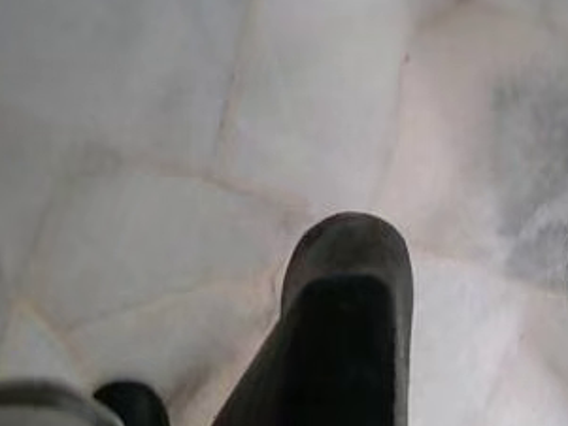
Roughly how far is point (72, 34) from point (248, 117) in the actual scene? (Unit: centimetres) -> I'd say 16.0 cm.
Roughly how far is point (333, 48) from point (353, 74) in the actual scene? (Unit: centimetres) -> I'd say 3.0 cm.
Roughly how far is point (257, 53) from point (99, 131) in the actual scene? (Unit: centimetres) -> I'd say 15.0 cm.
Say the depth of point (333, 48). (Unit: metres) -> 0.693 m, roughly.
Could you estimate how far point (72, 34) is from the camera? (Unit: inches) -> Maybe 26.7 in.
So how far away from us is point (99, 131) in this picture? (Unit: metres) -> About 0.663 m from the camera.
